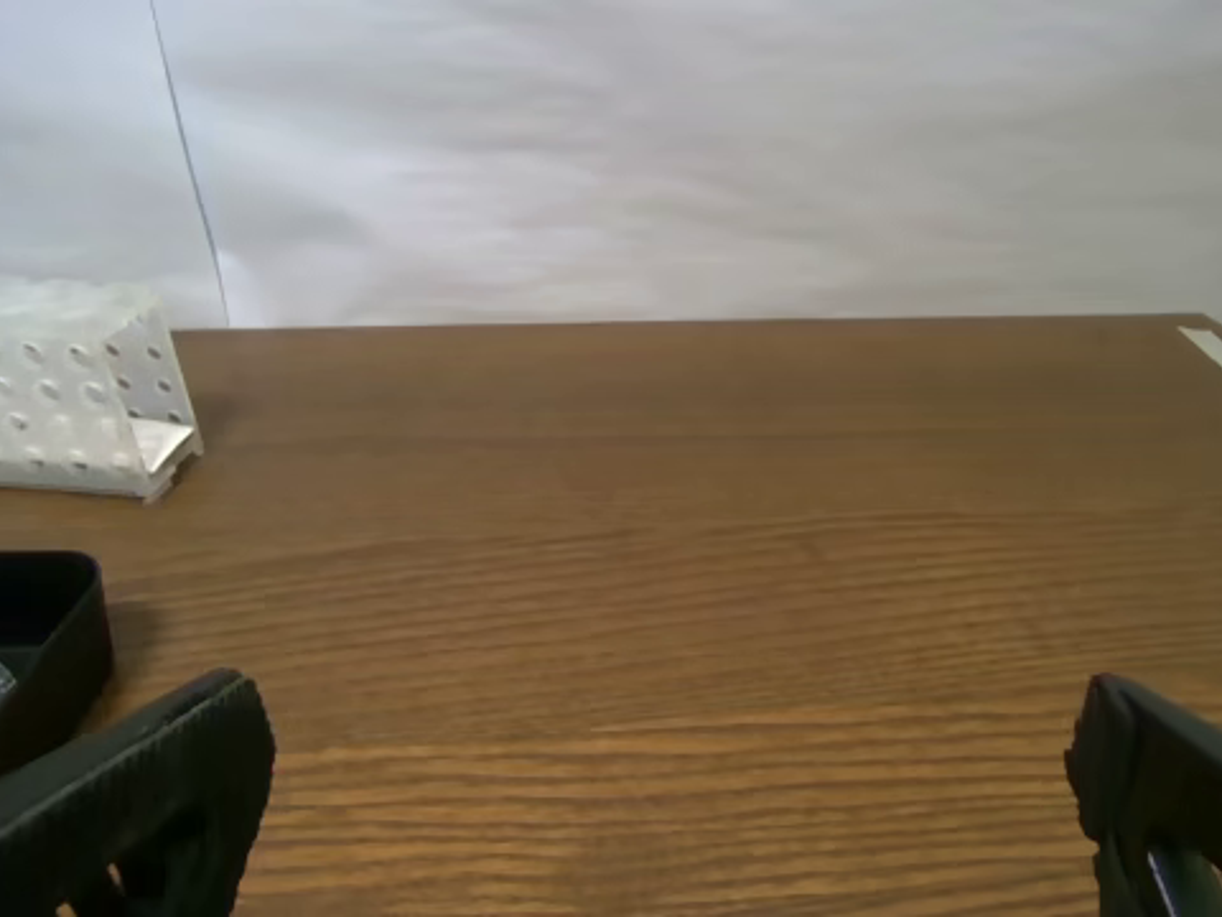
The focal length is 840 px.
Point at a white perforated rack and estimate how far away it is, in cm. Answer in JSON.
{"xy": [19, 370], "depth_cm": 39.1}
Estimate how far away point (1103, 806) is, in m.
0.092
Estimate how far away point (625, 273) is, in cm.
62.1
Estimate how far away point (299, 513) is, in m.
0.420
